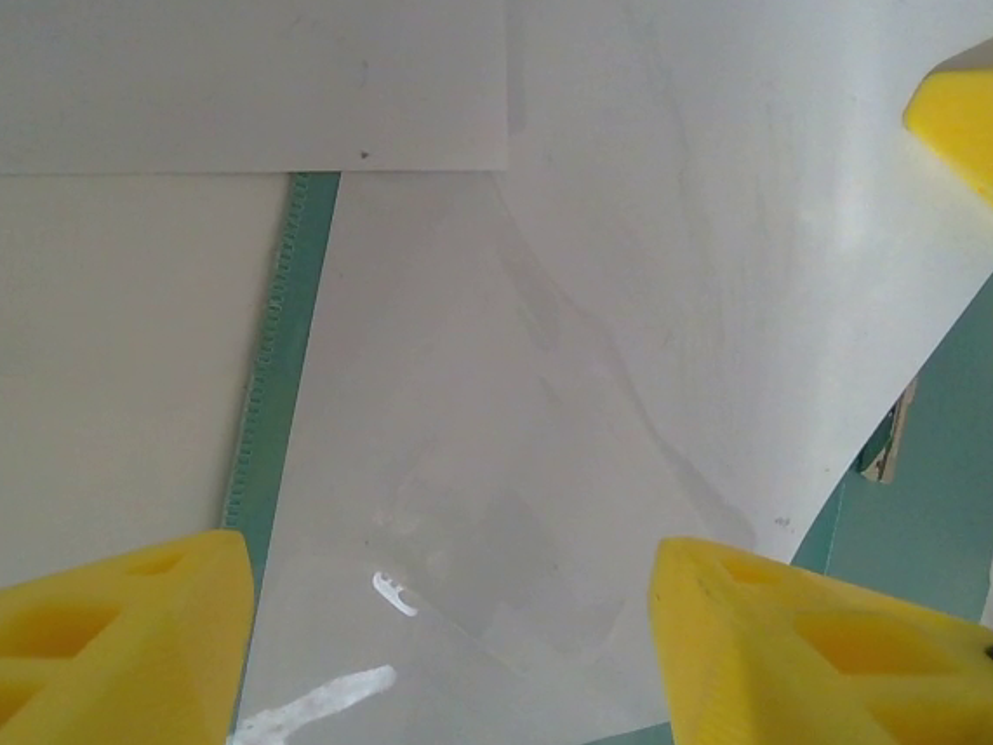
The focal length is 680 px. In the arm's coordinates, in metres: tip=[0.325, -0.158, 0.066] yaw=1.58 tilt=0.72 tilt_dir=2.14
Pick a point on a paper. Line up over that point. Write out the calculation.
Paper: pixel (122, 56)
Where the gripper would land: (292, 466)
Gap right in the image: about -0.028 m
Gap up in the image: about 0.076 m
Image right, in the arm's axes = (cos(yaw), sin(yaw)) = (cos(1.58), sin(1.58)) = (-0.009, 1.000)
Image up, in the arm's axes = (-sin(yaw), cos(yaw)) = (-1.000, -0.009)
Move = gap right * image right + gap up * image up = -0.028 * (-0.009, 1.000) + 0.076 * (-1.000, -0.009) = (-0.076, -0.029) m
Target = tip + move = (0.325, -0.158) + (-0.076, -0.029) = (0.249, -0.187) m
Length of the move = sqrt((-0.076)^2 + (-0.029)^2) = 0.081 m
Lined up to begin with (within 0.02 m)? 0.081 >= 0.02, so no
